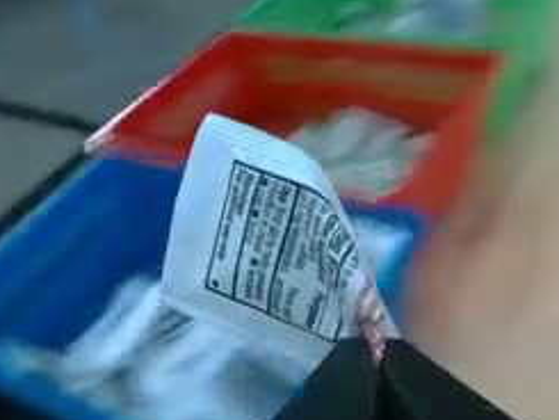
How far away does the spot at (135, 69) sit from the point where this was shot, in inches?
The camera sees the spot at (135, 69) at a depth of 98.2 inches.
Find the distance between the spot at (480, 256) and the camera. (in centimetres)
The spot at (480, 256) is at a depth of 30.4 centimetres.
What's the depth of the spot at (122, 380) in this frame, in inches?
In camera coordinates, the spot at (122, 380) has a depth of 9.7 inches.
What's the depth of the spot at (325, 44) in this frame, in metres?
The spot at (325, 44) appears at a camera distance of 0.366 metres.
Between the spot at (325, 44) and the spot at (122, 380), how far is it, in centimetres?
The spot at (122, 380) and the spot at (325, 44) sit about 19.7 centimetres from each other.
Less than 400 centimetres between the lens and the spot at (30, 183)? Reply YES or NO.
YES.
